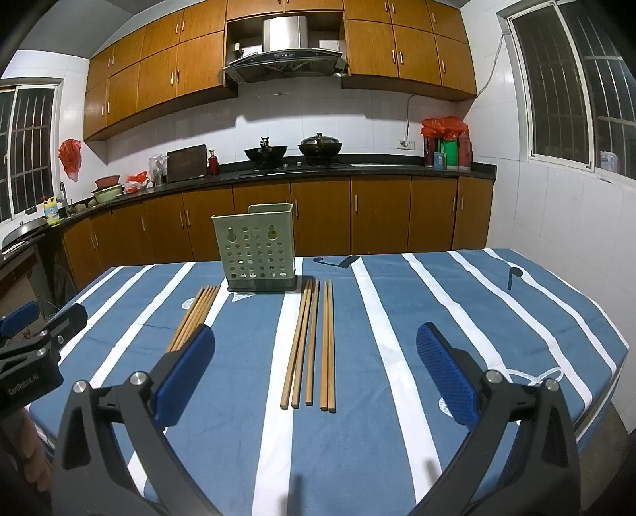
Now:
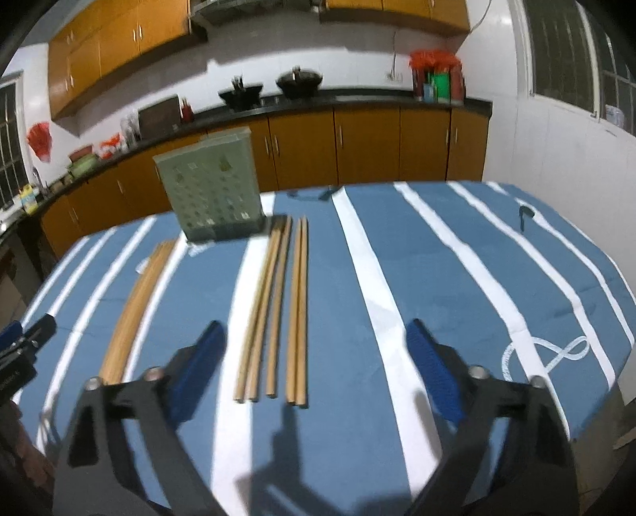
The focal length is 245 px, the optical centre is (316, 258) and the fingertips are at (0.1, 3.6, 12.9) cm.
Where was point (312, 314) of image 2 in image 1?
[337, 350]
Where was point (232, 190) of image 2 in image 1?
[275, 253]
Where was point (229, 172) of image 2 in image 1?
[274, 238]
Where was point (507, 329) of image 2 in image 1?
[485, 364]
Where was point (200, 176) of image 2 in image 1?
[250, 238]
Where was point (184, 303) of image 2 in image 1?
[232, 337]
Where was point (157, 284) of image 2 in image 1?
[203, 320]
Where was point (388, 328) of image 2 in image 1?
[394, 362]
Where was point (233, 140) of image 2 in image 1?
[280, 212]
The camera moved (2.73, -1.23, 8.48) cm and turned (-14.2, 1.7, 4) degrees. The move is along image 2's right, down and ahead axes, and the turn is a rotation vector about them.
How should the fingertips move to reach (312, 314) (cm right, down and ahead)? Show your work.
Same point in image 1: (337, 350)
Lens distortion: too large to triangulate
Depth ≈ 22.2 cm
Right of the camera = (x - centre x) * depth / focal length = (312 - 316) * 22.2 / 245 = -0.4 cm
Down from the camera = (y - centre y) * depth / focal length = (314 - 258) * 22.2 / 245 = 5.1 cm
Offset = (right, down, depth) - fingertips = (-0.4, 5.1, 22.2) - (0.1, 3.6, 12.9) = (-0.5, 1.5, 9.3) cm
Would closing now pinch that exact spot? no
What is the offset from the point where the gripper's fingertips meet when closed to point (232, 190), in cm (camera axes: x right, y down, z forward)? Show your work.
Same point in image 1: (275, 253)
Lens distortion: too large to triangulate
Depth ≈ 30.0 cm
Right of the camera ≈ -11.0 cm
Down from the camera ≈ -9.0 cm
Offset = (right, down, depth) - fingertips = (-11.0, -9.0, 30.0) - (0.1, 3.6, 12.9) = (-11.1, -12.6, 17.1) cm
Would closing now pinch that exact spot? no
